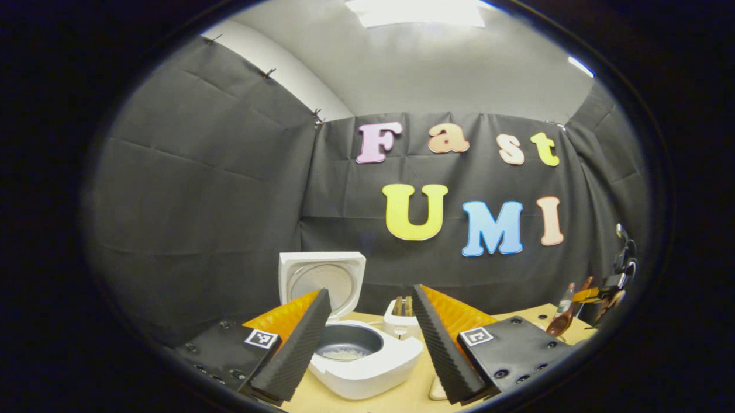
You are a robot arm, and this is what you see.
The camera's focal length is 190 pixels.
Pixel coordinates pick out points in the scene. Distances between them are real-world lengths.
Prompt: Give an estimate of the distance between the spot at pixel (448,219) and the spot at pixel (527,182).
Response: About 554 mm

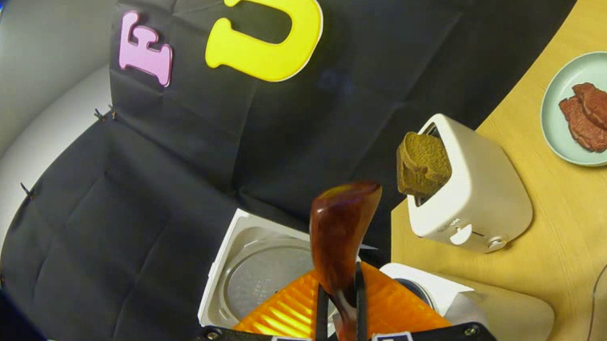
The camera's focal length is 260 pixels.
Prompt: Give an estimate of the distance between the spot at pixel (333,65) and the spot at pixel (203,266).
Response: About 948 mm

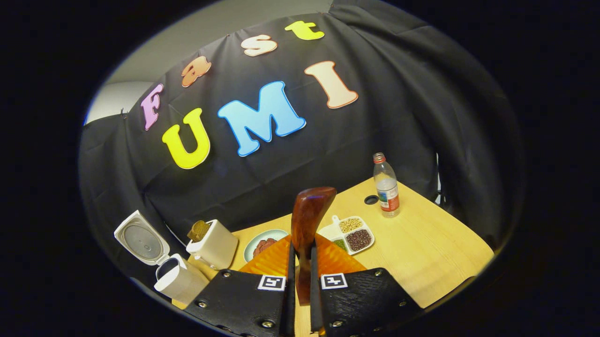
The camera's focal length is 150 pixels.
Prompt: Give an estimate of the distance between the spot at pixel (351,227) and the spot at pixel (242,152).
Response: About 590 mm

